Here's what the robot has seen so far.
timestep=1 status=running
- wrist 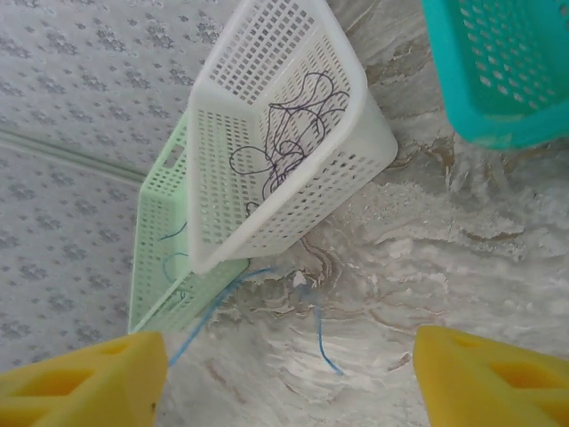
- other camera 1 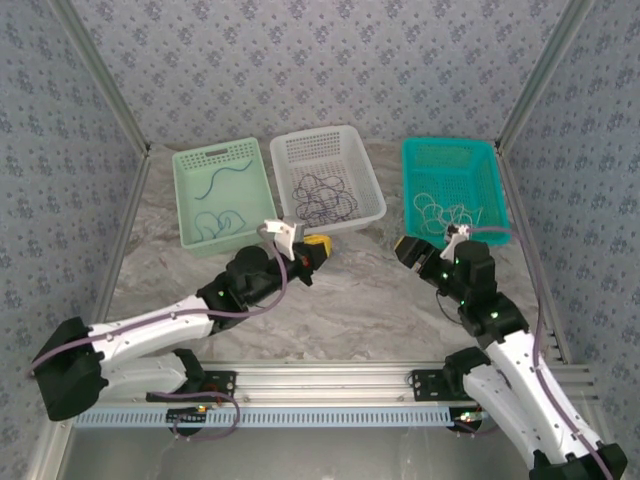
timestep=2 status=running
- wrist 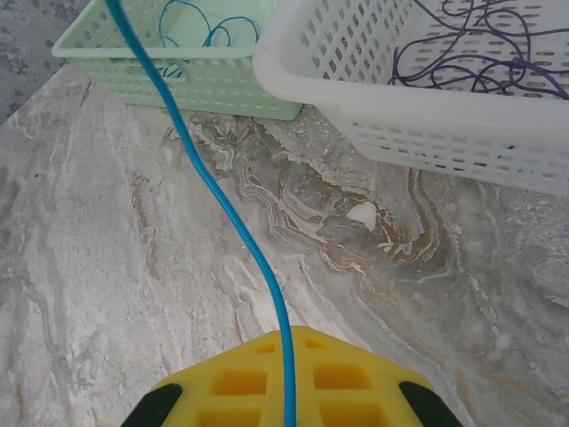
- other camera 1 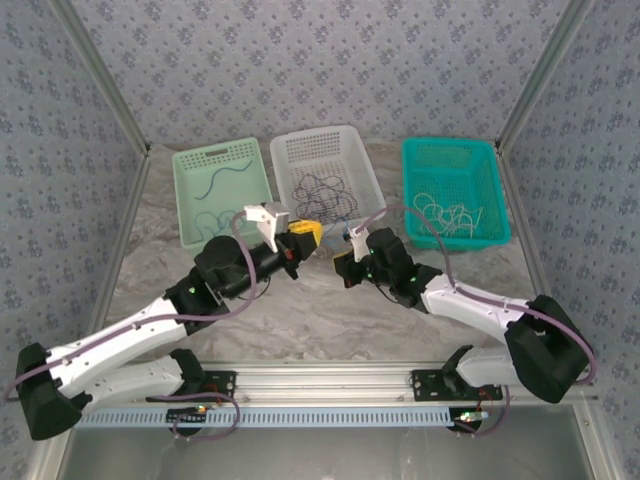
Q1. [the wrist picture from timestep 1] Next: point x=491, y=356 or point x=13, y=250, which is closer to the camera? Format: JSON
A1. {"value": "point x=491, y=356"}

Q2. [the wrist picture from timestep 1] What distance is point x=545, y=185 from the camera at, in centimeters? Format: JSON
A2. {"value_cm": 22.3}

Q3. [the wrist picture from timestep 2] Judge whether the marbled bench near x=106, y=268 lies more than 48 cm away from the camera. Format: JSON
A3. {"value": false}

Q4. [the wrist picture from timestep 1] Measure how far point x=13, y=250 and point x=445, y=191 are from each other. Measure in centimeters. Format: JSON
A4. {"value_cm": 83.0}

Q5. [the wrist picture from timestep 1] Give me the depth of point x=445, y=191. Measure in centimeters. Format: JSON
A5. {"value_cm": 27.7}

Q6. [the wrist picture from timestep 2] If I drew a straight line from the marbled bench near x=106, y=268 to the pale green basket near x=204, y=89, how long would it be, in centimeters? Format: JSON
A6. {"value_cm": 17.2}

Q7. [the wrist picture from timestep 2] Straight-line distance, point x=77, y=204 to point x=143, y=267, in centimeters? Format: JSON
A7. {"value_cm": 12.7}

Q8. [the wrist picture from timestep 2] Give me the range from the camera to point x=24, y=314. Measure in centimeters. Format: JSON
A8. {"value_cm": 30.0}

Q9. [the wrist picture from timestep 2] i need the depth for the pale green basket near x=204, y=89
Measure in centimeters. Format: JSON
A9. {"value_cm": 29.1}

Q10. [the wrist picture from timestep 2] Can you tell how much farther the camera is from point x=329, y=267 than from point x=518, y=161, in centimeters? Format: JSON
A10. {"value_cm": 5.9}

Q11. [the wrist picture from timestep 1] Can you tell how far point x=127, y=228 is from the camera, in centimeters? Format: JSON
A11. {"value_cm": 88.7}

